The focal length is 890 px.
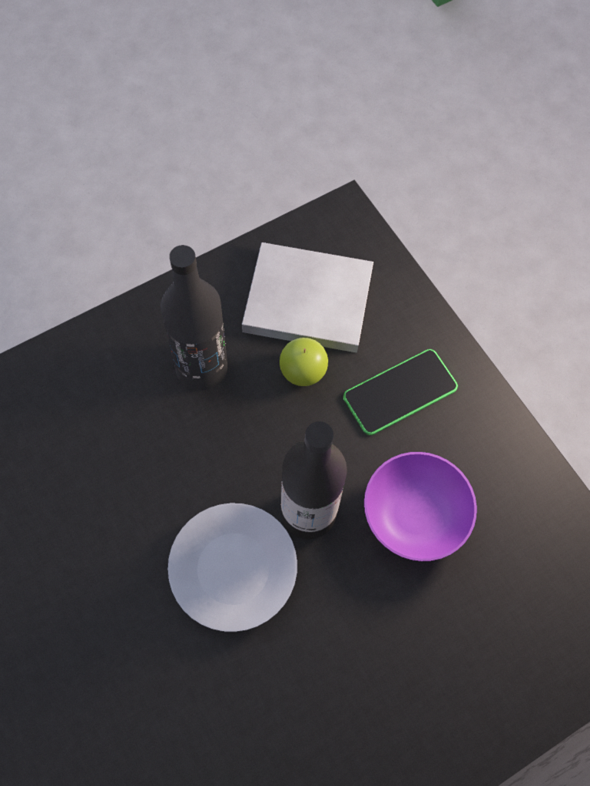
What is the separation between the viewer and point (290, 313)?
4.267 ft

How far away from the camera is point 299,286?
1.319 meters

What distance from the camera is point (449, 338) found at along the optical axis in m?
1.320

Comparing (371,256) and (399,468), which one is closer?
(399,468)

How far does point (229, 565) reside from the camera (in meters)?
1.174

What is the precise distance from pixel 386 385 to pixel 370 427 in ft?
0.229

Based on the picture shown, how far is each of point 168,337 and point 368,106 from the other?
157.4 cm

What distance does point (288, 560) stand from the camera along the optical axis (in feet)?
3.821

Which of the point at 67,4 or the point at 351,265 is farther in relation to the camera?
the point at 67,4

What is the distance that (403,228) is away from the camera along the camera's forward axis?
7.685ft

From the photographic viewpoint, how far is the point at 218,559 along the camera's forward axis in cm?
117.7

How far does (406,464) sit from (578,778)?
47.3cm

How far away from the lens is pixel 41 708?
3.616ft

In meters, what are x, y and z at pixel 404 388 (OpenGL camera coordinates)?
(0.158, 0.006, -1.277)

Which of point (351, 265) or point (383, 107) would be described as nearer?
point (351, 265)

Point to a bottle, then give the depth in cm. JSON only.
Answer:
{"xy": [193, 324], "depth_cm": 109.9}

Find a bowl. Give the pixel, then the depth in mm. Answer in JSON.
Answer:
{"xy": [420, 506], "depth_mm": 1212}

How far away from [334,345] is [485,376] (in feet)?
0.739

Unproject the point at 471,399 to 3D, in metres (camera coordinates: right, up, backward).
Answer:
(0.255, -0.009, -1.281)
